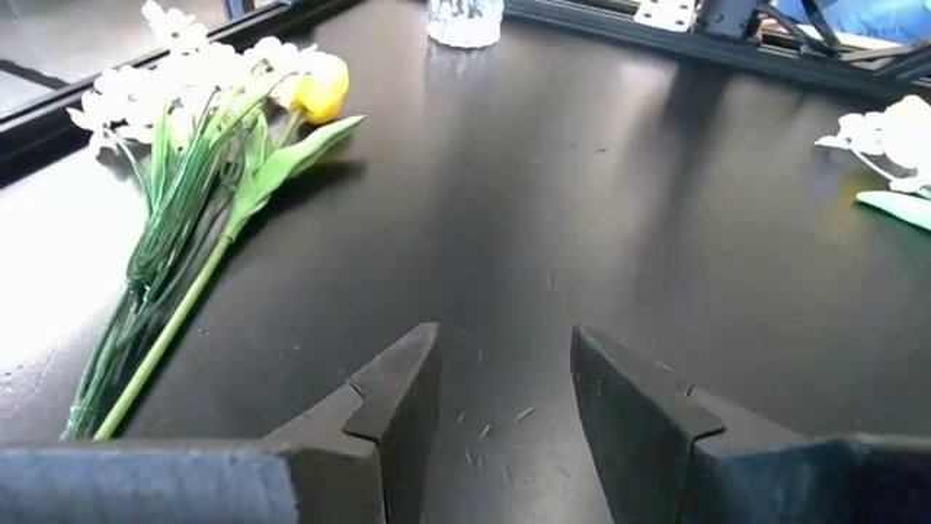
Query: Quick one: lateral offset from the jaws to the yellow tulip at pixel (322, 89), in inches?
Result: Left by 4in
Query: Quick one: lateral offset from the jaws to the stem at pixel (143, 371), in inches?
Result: Left by 5in
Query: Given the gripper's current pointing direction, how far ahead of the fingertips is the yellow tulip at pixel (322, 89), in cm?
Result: 22cm
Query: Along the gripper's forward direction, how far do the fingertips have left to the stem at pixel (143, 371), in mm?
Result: 58mm
